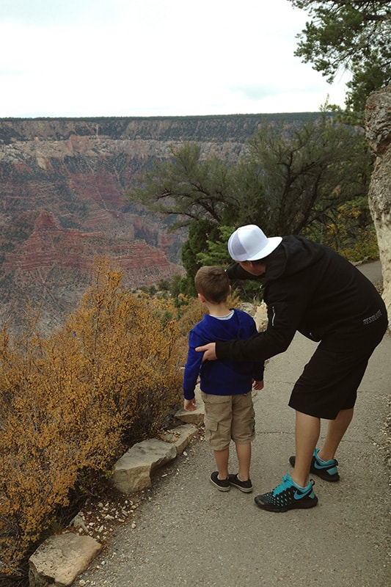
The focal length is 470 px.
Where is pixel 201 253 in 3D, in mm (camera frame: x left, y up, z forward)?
(-213, 1448, 16922)

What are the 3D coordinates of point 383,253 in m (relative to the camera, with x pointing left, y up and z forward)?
(-2.02, 0.43, 5.03)

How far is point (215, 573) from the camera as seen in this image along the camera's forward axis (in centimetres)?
242

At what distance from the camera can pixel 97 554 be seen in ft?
8.59

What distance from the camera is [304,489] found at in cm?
280

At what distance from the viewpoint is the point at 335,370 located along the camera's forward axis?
251 cm

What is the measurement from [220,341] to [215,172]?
16315mm

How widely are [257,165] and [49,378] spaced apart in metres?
16.2

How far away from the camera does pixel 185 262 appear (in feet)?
66.7

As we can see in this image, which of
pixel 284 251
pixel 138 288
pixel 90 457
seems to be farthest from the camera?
pixel 138 288

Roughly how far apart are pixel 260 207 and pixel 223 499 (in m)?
16.2

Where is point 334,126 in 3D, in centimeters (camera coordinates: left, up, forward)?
(-535, 641, 1794)

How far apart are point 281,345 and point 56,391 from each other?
1.79 meters

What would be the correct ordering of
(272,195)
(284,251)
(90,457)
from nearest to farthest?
(284,251) → (90,457) → (272,195)

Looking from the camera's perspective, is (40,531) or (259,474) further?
(259,474)

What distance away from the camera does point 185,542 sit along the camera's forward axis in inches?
105

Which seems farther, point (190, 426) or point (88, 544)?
point (190, 426)

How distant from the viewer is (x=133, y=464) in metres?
3.22

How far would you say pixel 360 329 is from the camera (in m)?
2.45

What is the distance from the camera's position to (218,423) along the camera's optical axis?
2871 mm

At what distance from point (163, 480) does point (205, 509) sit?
1.54ft

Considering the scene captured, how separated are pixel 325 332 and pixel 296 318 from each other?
0.26 meters

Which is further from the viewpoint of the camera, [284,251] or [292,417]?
[292,417]
